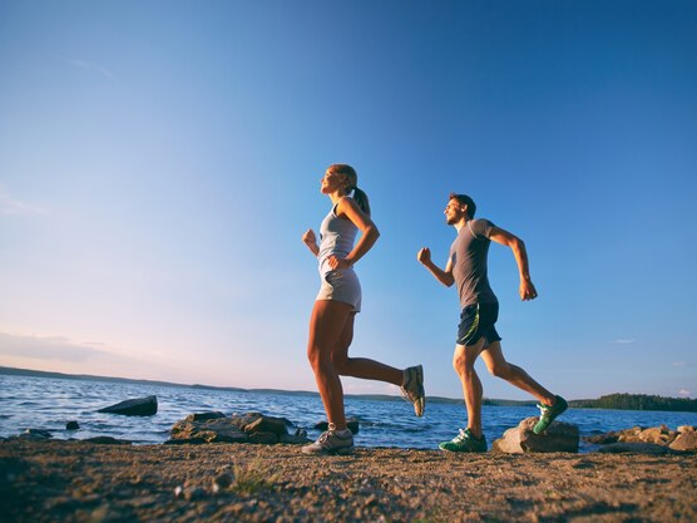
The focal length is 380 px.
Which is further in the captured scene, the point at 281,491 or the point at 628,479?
the point at 628,479

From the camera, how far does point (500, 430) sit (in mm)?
17105

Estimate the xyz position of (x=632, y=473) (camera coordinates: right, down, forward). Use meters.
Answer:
(2.07, 1.55, 2.82)

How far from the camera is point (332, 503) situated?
1890mm

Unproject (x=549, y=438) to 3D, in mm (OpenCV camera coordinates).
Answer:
(3481, 3069, 6664)

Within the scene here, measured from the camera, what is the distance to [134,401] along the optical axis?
14.7 meters

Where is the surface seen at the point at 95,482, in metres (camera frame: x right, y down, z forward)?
(-1.19, 1.04, 1.78)

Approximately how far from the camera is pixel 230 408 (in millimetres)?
28851

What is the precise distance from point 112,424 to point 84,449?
1012 centimetres

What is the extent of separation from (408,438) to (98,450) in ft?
33.5

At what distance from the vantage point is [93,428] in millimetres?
9807

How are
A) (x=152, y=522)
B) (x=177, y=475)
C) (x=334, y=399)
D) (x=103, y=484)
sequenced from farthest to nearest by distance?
(x=334, y=399) > (x=177, y=475) > (x=103, y=484) > (x=152, y=522)

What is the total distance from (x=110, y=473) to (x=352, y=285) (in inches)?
92.4

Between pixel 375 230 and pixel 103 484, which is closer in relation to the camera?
pixel 103 484

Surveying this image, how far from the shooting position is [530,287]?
13.5ft

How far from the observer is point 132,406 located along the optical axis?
560 inches

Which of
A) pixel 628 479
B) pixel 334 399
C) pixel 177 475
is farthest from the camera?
pixel 334 399

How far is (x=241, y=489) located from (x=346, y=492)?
57 centimetres

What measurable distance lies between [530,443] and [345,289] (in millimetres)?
5004

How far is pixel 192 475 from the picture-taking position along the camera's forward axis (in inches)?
84.0

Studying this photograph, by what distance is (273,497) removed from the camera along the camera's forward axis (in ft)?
6.19

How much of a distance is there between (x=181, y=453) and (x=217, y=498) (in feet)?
5.89

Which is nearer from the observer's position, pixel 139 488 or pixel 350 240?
pixel 139 488
